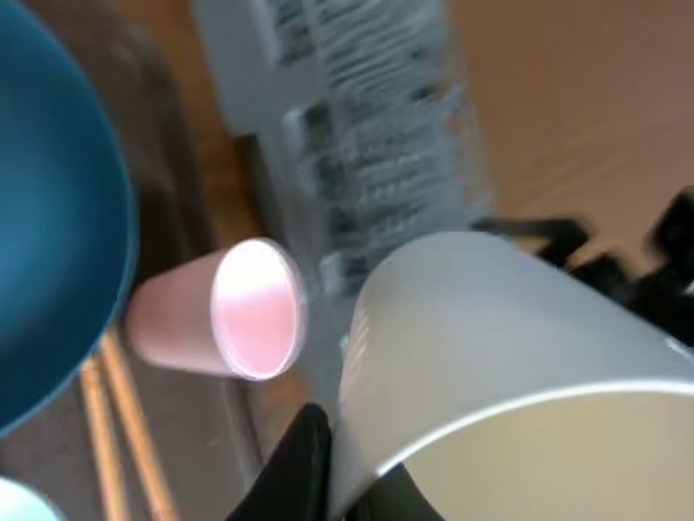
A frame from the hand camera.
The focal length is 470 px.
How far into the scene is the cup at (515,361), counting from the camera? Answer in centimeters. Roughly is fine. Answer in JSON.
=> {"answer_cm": 7}
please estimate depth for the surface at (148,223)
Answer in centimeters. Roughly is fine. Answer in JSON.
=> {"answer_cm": 30}
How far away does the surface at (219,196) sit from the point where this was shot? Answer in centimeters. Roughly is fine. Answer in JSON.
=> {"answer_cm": 37}
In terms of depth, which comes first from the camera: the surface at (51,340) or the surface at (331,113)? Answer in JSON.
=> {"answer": "surface at (51,340)"}
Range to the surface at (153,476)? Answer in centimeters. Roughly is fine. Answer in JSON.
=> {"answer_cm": 28}
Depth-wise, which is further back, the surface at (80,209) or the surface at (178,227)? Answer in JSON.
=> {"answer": "surface at (178,227)"}
